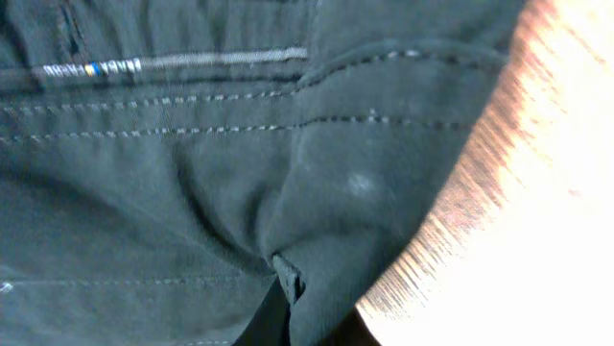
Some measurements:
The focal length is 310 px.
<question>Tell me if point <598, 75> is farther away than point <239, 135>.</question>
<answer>no</answer>
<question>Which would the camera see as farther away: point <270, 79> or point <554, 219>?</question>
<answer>point <270, 79></answer>
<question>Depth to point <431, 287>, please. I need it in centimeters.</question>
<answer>9.5 cm</answer>
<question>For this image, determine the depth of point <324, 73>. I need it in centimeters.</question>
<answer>10.8 cm</answer>
